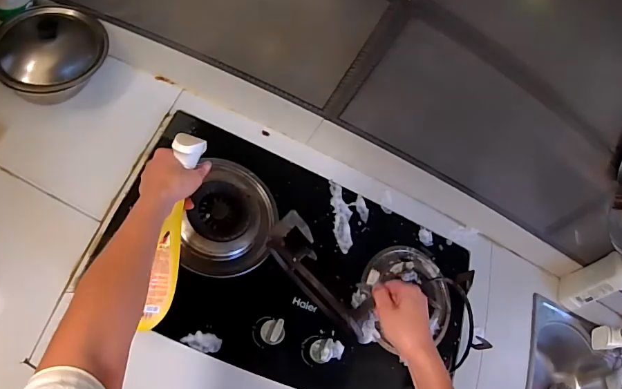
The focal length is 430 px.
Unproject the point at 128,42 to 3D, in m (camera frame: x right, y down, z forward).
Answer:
(-0.370, -0.318, 0.779)

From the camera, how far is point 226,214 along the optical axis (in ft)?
2.285

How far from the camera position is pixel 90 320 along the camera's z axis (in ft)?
0.905

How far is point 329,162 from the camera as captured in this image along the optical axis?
86.5 cm

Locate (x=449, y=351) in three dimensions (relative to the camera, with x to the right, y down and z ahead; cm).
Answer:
(28.9, 31.1, 77.8)

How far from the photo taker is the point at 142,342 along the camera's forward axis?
0.582 metres

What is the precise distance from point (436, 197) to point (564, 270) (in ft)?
1.664

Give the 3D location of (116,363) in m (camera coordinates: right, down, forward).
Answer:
(-0.142, 0.133, 0.280)

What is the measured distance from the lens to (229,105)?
33.21 inches

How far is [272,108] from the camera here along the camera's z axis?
0.869 m

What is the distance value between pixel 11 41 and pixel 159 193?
0.489 metres

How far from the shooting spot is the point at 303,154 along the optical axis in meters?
0.842

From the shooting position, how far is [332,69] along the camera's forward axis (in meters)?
0.706

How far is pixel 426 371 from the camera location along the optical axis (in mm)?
417

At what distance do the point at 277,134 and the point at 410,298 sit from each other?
1.572 ft
